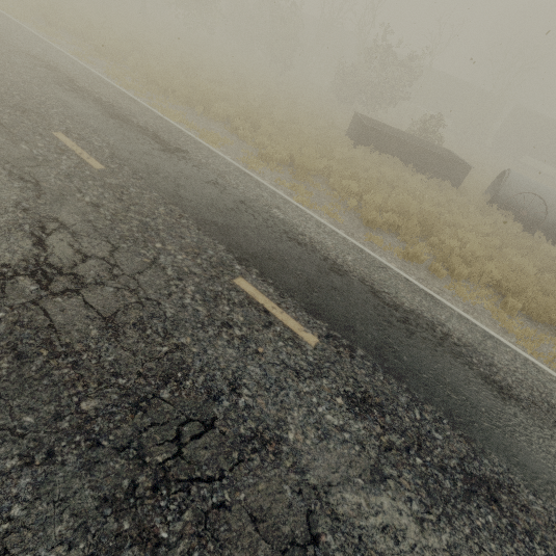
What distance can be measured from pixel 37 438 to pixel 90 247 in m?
2.52

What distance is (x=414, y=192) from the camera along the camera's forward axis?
515 inches

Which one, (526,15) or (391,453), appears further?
(526,15)

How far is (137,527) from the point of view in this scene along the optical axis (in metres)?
2.47

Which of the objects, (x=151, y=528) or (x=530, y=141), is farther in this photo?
(x=530, y=141)

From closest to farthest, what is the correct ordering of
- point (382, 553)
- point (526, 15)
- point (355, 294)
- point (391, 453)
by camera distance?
point (382, 553), point (391, 453), point (355, 294), point (526, 15)

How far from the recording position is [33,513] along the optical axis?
2.38m

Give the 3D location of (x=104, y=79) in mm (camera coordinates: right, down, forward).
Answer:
(-5471, -6281, 10798)

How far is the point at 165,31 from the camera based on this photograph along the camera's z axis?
2280cm

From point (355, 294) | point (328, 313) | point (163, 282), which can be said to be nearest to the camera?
point (163, 282)

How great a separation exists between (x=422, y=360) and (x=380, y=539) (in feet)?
8.65

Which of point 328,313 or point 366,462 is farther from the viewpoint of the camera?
point 328,313

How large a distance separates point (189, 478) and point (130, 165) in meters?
5.86

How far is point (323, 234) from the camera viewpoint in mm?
7272

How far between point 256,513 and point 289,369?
60.1 inches

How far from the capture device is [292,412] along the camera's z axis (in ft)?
11.6

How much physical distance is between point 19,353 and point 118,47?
15120 mm

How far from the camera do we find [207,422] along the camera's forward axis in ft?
10.5

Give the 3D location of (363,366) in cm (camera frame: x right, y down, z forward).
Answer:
(114, 118, 438)

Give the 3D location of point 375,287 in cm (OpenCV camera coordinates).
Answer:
(184, 18, 617)

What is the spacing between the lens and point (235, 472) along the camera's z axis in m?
2.93
